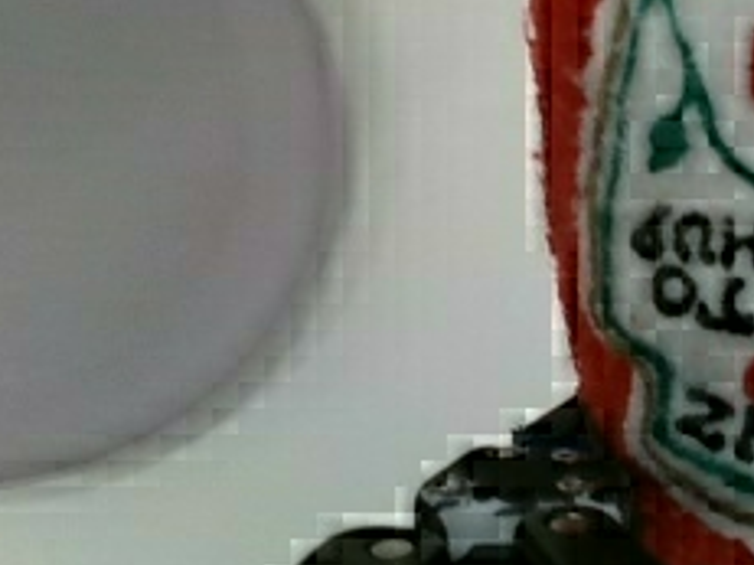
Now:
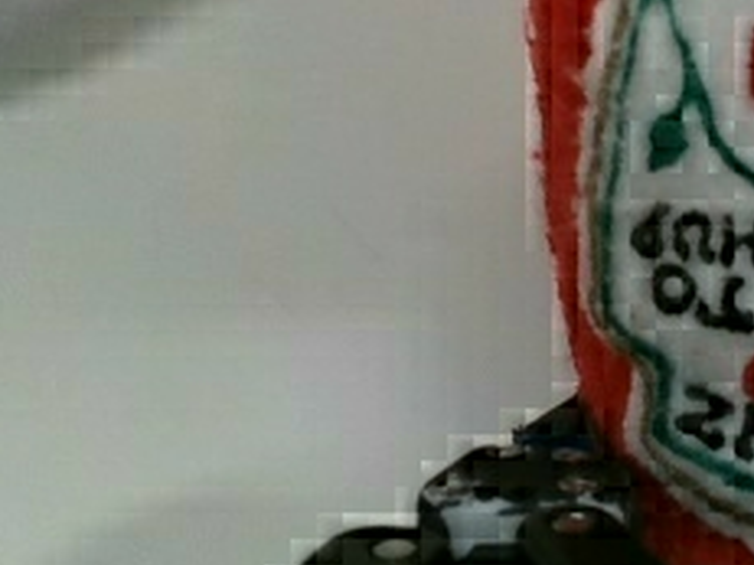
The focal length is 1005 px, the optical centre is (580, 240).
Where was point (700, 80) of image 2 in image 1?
moved
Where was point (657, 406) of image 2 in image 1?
moved
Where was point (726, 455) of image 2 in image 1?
moved
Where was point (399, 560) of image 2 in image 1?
on the gripper
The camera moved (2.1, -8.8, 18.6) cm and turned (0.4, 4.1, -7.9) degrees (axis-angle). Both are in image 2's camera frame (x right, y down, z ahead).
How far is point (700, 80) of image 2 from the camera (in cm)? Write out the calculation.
Same point in image 1: it moved, so can't triangulate
Depth ~ 10.6 cm
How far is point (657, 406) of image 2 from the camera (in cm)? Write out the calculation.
Same point in image 1: it moved, so can't triangulate
Depth ~ 11.8 cm
